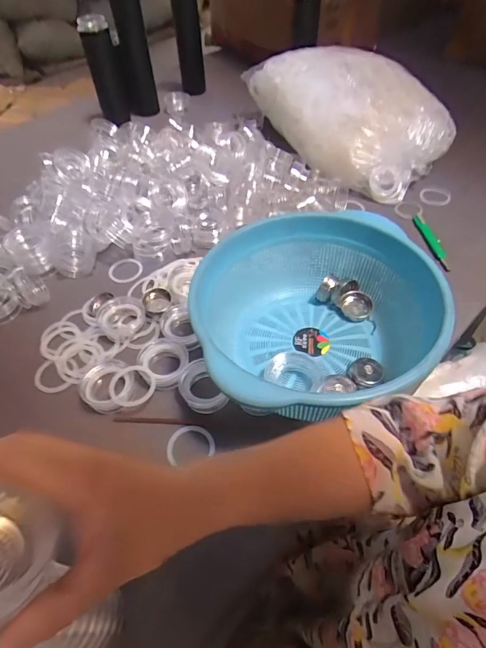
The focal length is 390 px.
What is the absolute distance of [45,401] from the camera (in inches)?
20.84

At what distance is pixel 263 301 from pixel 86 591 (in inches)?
17.06

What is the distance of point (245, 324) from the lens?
0.545 metres

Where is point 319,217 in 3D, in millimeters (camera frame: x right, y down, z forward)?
(102, -141, 523)

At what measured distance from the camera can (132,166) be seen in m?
0.859

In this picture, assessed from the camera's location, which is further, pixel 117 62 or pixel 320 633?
pixel 117 62

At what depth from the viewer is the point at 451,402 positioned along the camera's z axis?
0.976 ft

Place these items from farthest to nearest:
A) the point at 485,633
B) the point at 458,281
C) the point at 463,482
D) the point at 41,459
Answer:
the point at 458,281, the point at 463,482, the point at 485,633, the point at 41,459

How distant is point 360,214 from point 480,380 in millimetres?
597

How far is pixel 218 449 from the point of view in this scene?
483 millimetres

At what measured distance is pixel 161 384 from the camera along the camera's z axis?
1.727 ft

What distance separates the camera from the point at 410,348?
516 millimetres

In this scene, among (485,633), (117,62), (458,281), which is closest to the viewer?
(485,633)

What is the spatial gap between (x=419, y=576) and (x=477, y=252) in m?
0.564

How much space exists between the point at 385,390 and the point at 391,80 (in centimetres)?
75.6

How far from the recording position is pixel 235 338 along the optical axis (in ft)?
1.730

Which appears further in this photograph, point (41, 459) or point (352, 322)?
point (352, 322)

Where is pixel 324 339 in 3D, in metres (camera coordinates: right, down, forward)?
(0.109, 0.020, 0.527)

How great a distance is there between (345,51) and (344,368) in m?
0.715

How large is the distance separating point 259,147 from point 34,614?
86.9 cm

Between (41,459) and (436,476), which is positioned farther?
(436,476)

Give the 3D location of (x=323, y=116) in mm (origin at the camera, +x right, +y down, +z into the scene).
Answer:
(169, -438, 831)

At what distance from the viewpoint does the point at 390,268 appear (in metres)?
0.525
